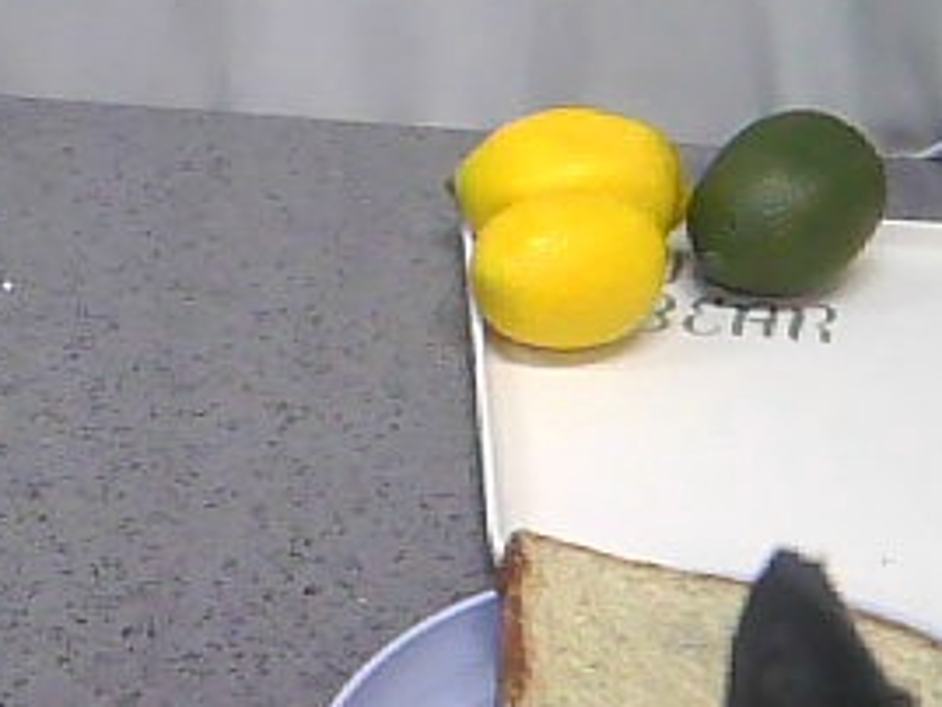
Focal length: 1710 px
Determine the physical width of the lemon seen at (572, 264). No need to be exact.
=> The estimated width of the lemon seen at (572, 264) is 7 centimetres.
